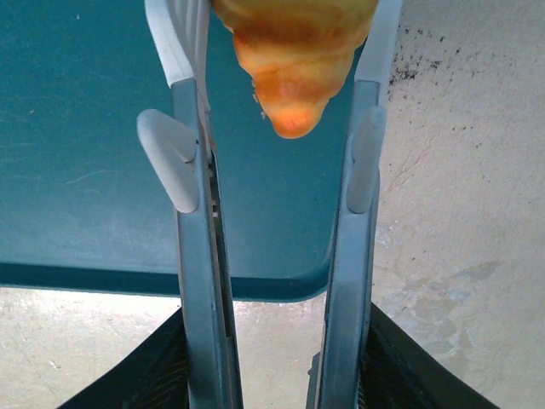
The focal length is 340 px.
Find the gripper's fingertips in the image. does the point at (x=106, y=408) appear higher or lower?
lower
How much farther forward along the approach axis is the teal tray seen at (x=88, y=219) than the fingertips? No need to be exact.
10 centimeters
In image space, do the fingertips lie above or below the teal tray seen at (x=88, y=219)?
below
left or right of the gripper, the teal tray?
left
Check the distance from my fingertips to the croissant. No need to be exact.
11 centimeters
